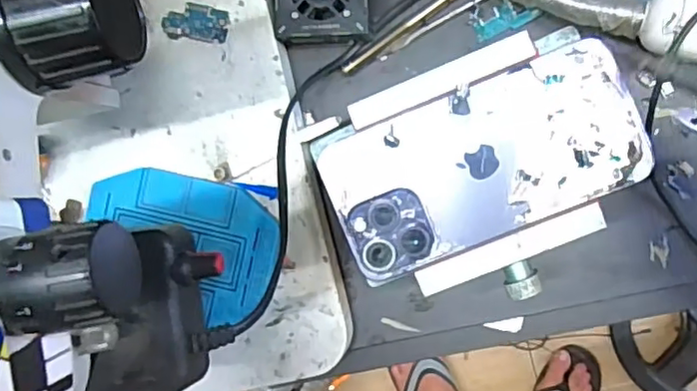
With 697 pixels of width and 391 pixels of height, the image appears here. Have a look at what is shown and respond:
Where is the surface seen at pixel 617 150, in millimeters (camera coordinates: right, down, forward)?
(134, -23, 299)

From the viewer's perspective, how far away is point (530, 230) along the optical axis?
0.31 m

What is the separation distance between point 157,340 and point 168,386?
20 mm

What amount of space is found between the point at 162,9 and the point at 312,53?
0.306 feet

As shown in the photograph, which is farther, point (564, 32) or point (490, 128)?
point (564, 32)

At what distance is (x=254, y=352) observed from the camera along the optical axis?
1.257 feet

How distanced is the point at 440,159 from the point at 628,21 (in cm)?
13.2

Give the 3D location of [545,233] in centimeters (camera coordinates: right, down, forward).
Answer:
(10.0, 1.9, 30.6)

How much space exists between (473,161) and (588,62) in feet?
0.24

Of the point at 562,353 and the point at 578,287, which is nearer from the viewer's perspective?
the point at 578,287

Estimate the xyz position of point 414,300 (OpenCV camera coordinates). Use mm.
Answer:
(43, 66, 391)

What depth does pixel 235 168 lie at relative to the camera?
0.38m

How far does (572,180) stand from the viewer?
30.4 centimetres

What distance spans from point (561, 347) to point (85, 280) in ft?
3.48

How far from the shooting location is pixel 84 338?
0.772ft

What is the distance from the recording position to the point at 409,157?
318 millimetres

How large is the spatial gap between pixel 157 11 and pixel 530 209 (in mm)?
250

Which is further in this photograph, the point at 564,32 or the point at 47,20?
the point at 564,32

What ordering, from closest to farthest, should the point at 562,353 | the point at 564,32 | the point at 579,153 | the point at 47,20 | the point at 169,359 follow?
the point at 47,20 → the point at 169,359 → the point at 579,153 → the point at 564,32 → the point at 562,353

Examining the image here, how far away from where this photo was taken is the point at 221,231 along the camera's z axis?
1.226 ft

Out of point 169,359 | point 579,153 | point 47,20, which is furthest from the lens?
point 579,153

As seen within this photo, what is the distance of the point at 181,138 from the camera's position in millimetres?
384

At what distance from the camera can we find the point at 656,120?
1.181ft
